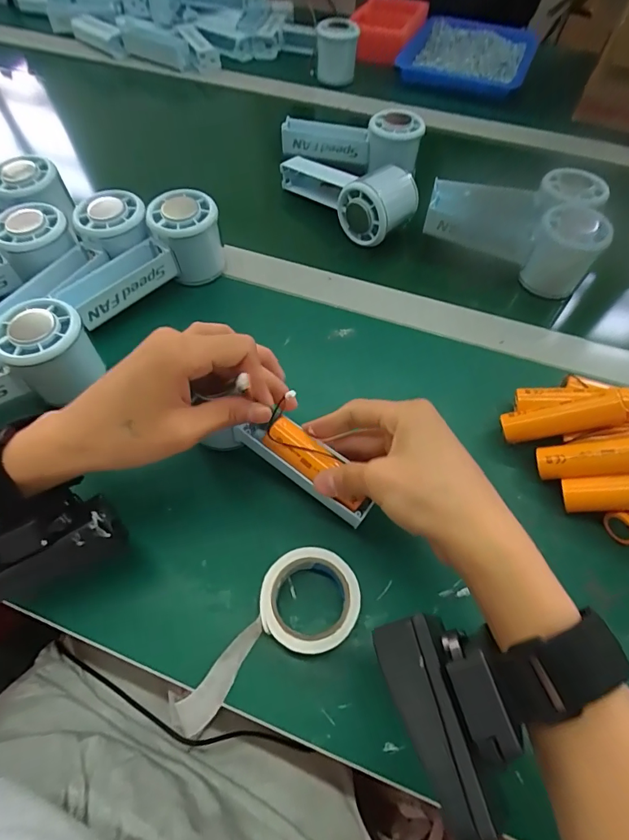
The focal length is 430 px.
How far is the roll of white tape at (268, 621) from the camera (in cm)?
23.6
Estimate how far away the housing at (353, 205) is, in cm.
44.7
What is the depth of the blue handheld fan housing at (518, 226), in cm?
41.0
